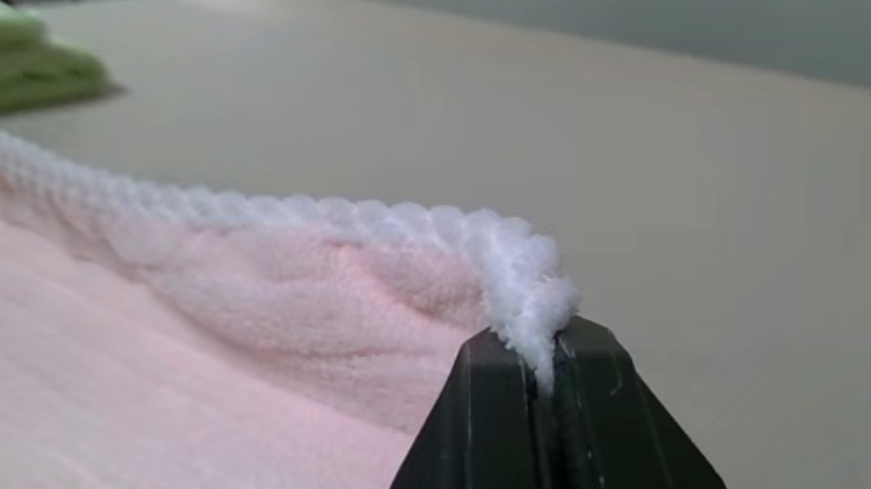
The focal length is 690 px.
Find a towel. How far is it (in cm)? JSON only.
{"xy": [44, 72], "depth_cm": 45.2}
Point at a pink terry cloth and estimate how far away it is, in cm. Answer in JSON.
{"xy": [215, 472], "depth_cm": 11.7}
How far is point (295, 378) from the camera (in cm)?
12.5
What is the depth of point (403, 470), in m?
0.071
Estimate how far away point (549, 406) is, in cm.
7.7
